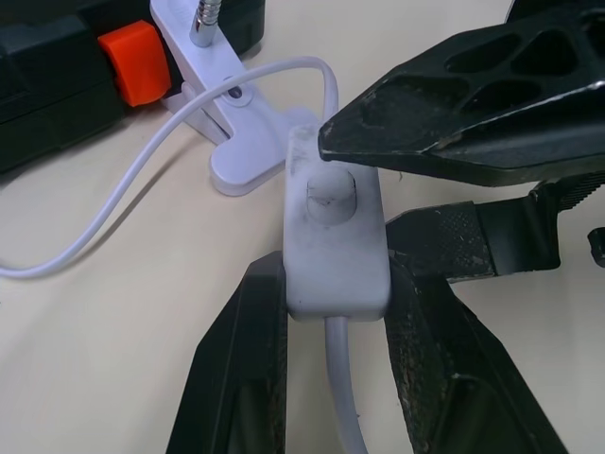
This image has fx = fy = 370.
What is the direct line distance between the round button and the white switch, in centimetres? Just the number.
1.3
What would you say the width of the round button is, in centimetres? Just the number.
1.1
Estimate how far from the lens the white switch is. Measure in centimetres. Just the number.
8.2
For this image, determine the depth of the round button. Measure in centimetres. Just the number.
8.6
